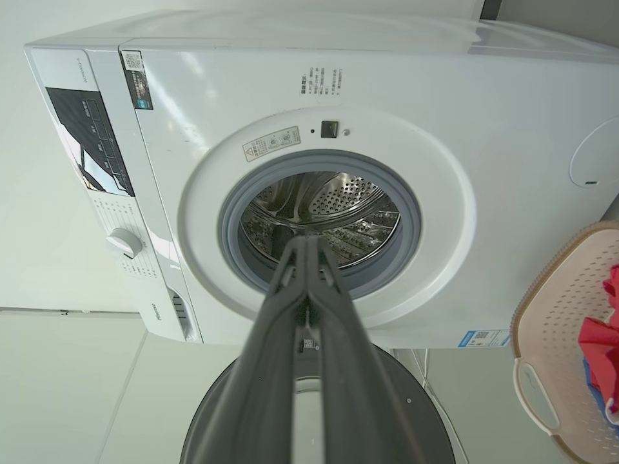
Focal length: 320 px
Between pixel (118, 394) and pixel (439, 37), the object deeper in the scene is pixel (118, 394).
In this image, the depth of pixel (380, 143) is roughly 434mm.
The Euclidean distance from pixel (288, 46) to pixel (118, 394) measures 1364mm.
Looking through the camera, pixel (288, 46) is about 343mm away.
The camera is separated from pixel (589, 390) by 491mm.
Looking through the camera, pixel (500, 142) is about 419mm away.
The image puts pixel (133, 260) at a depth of 559mm.
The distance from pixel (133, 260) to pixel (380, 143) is 460mm.
